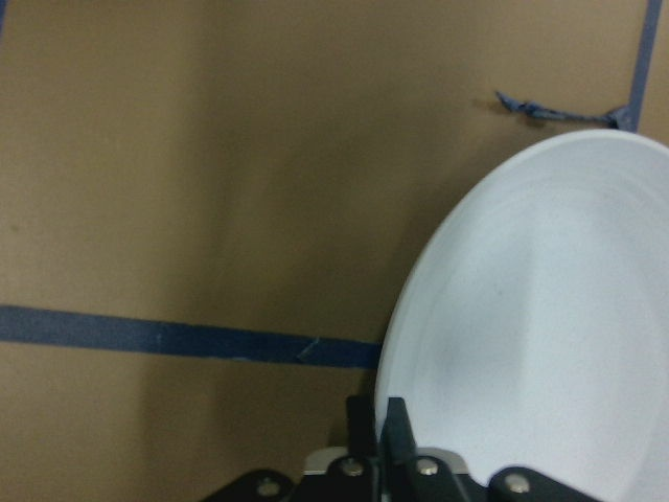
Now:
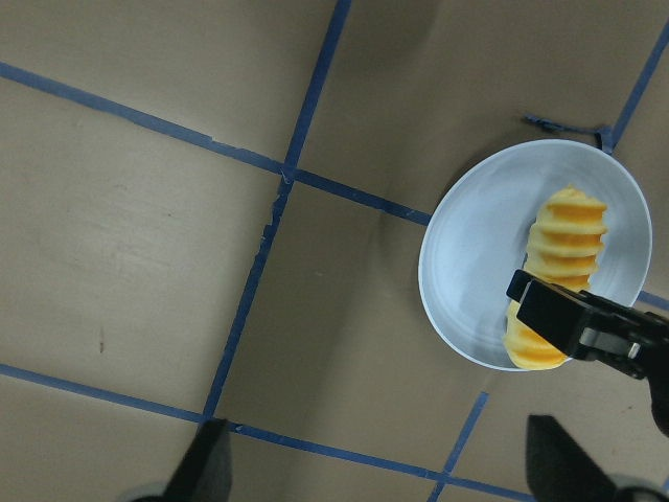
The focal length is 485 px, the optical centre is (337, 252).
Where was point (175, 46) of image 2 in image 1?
out of view
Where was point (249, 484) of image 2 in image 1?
out of view
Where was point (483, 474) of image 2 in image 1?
out of view
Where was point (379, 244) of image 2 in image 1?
[256, 442]
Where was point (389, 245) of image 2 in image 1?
[279, 437]
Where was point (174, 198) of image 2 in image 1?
out of view
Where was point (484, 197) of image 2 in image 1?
[458, 276]
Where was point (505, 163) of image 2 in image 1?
[492, 198]
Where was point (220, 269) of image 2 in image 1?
out of view
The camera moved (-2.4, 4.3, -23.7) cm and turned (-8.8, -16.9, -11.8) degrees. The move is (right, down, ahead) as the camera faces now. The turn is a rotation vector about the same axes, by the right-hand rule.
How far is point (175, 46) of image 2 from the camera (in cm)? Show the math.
Match in image 1: out of view, so can't triangulate
Depth: about 34.8 cm
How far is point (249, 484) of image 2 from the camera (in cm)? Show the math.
Match in image 1: out of view, so can't triangulate
Depth: about 46.7 cm
